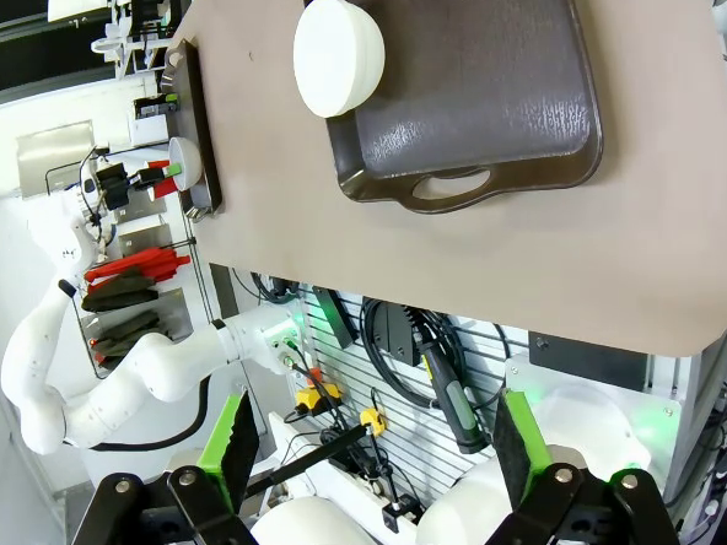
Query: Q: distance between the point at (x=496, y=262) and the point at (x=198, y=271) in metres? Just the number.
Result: 4.0
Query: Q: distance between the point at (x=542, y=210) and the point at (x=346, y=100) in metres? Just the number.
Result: 0.2
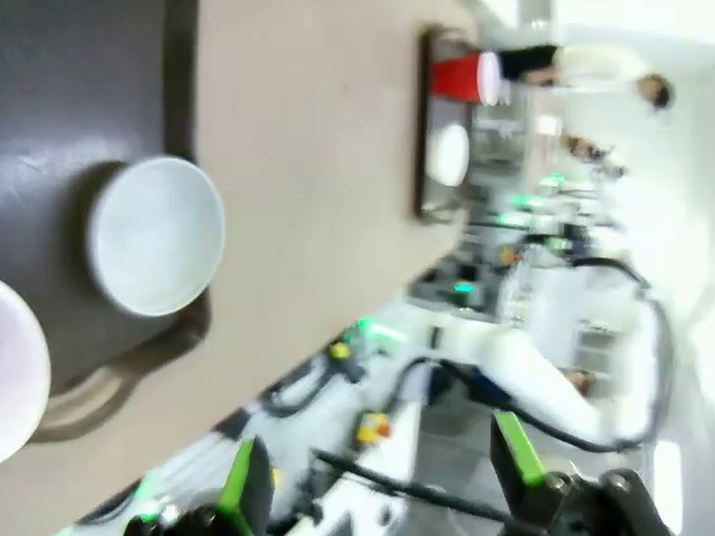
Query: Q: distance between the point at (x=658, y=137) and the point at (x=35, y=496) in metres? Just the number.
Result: 4.0
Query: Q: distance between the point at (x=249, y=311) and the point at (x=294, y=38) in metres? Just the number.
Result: 0.3
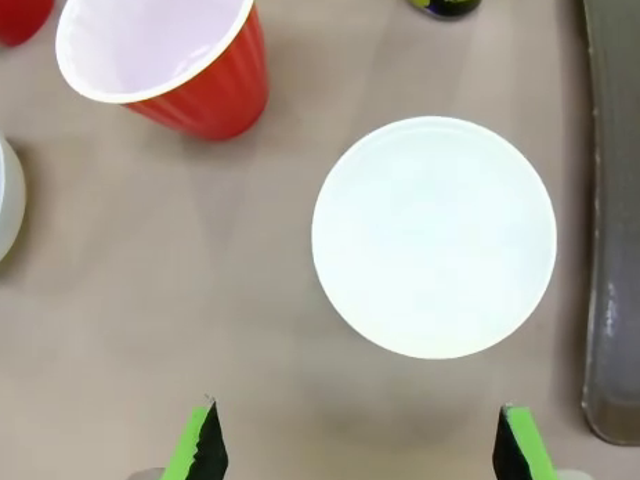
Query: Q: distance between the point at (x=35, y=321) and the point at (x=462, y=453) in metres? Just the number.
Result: 0.3
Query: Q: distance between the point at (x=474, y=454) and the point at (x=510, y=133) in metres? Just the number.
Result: 0.2
